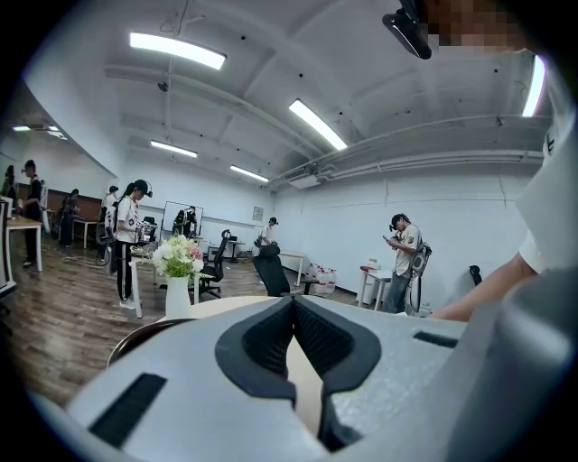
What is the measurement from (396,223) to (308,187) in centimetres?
344.6

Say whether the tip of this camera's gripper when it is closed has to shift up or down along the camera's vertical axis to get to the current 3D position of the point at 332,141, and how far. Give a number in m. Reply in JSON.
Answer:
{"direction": "up", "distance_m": 1.601}

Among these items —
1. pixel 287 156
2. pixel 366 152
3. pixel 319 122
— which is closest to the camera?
pixel 319 122

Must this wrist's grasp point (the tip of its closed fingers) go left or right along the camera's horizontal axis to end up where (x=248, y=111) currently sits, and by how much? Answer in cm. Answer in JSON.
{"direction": "left", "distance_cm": 86.4}

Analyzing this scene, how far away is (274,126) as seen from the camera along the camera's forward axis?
2623mm

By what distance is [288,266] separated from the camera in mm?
4756

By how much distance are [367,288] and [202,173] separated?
5.761 metres

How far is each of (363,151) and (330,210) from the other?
5.949 ft

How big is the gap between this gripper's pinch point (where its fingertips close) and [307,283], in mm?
1749

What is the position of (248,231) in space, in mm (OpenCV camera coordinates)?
(-1687, 63, 5383)

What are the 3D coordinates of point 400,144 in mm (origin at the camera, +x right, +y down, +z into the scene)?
(2571, -1995, 2348)

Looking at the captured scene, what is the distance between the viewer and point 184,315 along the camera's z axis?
13.02 inches

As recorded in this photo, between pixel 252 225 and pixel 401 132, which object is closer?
pixel 401 132

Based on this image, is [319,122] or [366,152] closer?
[319,122]

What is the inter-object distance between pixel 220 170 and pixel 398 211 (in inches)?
213.59

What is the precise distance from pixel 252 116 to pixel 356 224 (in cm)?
340.1

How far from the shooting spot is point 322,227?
154.84 inches

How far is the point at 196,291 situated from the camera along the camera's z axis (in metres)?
1.354

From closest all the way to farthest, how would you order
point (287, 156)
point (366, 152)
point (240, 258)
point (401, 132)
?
1. point (401, 132)
2. point (366, 152)
3. point (287, 156)
4. point (240, 258)

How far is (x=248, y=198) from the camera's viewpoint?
5.281 metres

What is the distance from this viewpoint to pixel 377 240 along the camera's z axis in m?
2.754

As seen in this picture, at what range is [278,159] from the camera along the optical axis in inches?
156.36

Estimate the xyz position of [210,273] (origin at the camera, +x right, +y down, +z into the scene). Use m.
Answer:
(-1.245, 0.691, 1.901)

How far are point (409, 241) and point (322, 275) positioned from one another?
203.3cm

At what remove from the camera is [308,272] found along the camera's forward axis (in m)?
3.826

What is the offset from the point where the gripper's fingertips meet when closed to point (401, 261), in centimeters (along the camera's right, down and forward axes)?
(144.3, 35.8, 135.8)

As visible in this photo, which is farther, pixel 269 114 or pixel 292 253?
pixel 292 253
